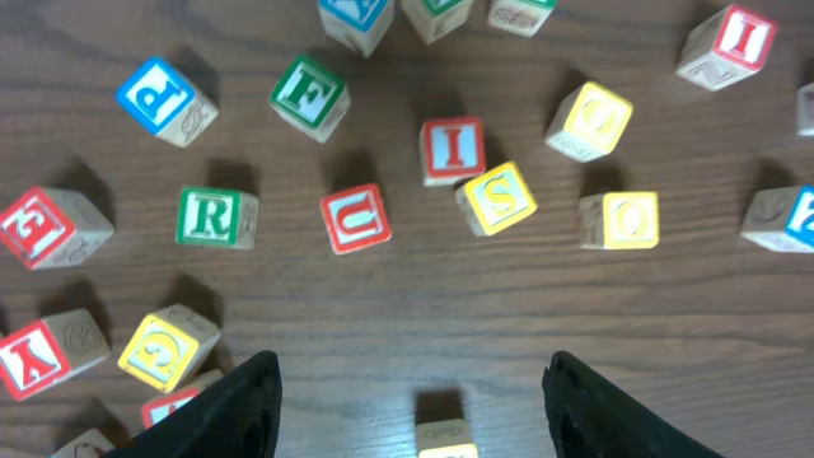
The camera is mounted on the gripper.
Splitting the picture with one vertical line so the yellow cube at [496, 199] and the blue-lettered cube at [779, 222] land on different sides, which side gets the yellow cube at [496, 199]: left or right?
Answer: left
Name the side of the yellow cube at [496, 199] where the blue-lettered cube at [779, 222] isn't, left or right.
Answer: left
